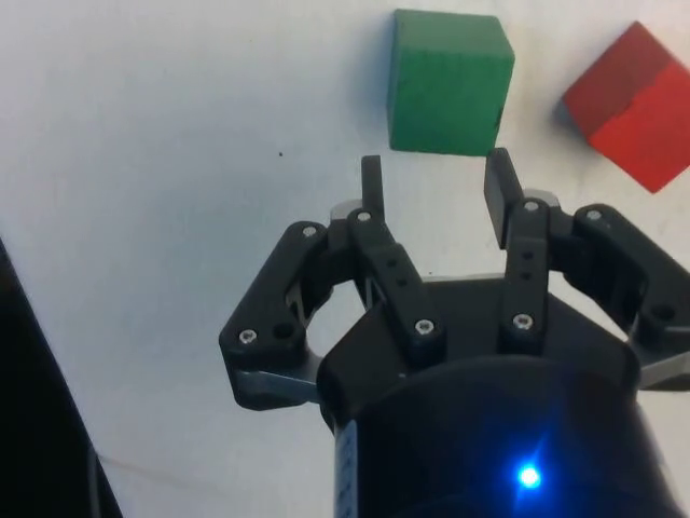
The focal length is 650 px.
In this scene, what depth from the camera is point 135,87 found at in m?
0.348

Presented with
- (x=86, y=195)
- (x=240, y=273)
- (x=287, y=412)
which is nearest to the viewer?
(x=86, y=195)

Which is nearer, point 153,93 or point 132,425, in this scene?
point 153,93

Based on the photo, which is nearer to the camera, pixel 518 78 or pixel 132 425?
pixel 518 78

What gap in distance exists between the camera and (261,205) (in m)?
0.392

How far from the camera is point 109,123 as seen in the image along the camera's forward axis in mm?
361

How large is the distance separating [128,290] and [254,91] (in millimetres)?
171

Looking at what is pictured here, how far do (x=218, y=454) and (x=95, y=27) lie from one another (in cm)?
35.2

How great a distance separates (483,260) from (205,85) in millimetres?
195

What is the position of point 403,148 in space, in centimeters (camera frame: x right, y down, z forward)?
(2.7, -5.8, 31.0)

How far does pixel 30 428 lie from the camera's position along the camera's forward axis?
20.77 inches

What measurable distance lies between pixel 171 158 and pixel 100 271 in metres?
0.103

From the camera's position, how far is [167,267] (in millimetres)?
423

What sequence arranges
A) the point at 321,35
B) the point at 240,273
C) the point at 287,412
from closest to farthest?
the point at 321,35, the point at 240,273, the point at 287,412

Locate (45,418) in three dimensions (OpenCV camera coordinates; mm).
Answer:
(-233, 114, 512)

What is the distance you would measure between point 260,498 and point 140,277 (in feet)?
0.847

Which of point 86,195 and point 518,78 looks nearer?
point 518,78

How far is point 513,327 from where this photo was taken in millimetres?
133

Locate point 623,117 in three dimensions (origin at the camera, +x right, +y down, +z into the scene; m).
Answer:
(0.125, -0.069, 0.298)

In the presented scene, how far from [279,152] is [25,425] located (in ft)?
1.078

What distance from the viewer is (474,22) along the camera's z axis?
31.2 centimetres

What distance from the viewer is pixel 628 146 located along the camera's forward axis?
0.306 m

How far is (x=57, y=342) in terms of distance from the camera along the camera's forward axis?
1.543ft
